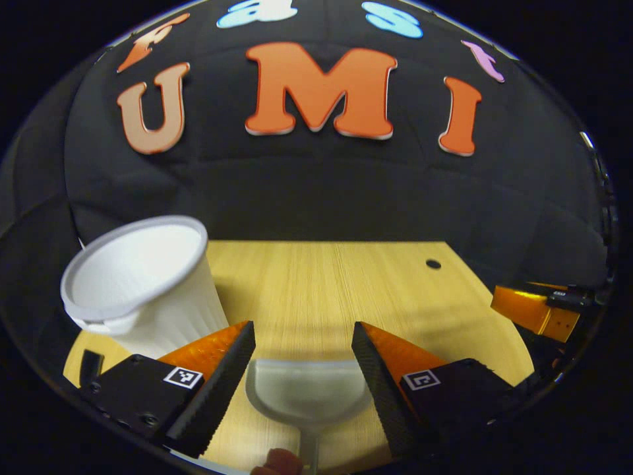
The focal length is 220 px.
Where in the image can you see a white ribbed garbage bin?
(144,284)

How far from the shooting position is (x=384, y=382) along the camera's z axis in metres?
0.065

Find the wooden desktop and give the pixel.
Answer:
(341, 277)

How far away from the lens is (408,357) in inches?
3.18

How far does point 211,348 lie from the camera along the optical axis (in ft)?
0.282

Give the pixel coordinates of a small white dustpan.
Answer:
(307,396)

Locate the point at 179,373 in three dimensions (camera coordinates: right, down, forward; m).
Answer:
(-0.054, 0.063, 0.053)

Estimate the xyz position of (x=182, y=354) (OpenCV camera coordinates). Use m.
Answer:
(-0.066, 0.068, 0.074)

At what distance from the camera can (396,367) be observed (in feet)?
0.244

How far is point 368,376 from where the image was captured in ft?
0.287

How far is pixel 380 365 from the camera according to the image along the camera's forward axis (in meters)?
0.079

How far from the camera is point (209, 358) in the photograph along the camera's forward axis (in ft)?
0.248

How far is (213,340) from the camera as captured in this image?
0.310ft
